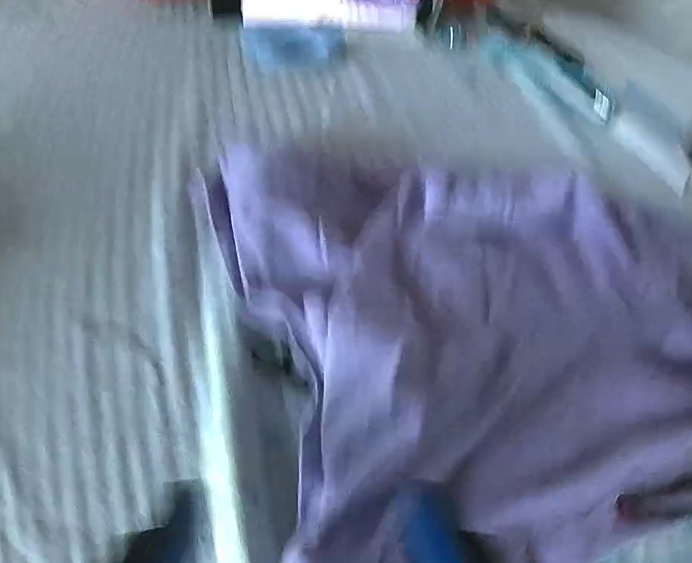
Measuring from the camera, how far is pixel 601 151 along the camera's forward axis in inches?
11.43

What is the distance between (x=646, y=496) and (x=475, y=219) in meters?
0.143

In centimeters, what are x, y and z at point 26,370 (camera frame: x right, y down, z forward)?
(-12.3, 3.0, 14.8)

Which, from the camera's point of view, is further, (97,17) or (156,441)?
(97,17)

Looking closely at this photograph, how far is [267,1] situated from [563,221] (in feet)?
0.782

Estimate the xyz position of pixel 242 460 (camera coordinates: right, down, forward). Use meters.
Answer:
(-0.035, 0.060, 0.146)

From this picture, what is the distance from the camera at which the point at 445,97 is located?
28.0 centimetres

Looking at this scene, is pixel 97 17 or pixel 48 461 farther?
pixel 97 17

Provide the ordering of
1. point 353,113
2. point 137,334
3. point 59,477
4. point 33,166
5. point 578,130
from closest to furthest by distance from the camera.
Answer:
point 59,477 → point 137,334 → point 33,166 → point 353,113 → point 578,130

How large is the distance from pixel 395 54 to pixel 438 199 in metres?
0.157

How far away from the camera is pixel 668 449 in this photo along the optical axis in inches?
6.05

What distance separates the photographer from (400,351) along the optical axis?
14.4cm

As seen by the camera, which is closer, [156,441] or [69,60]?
[156,441]

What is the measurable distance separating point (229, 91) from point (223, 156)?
5.8cm

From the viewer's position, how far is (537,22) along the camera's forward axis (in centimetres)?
41.0

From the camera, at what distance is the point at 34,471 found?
129mm

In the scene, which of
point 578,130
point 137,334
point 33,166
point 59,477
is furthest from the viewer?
point 578,130

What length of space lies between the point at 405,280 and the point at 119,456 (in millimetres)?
121

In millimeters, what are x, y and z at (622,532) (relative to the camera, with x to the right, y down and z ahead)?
(113, 91, 141)

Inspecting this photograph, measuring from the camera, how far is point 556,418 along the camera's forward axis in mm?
161

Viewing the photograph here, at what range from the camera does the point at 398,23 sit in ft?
1.026

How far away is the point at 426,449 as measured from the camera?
0.142 meters

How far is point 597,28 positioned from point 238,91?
491 mm
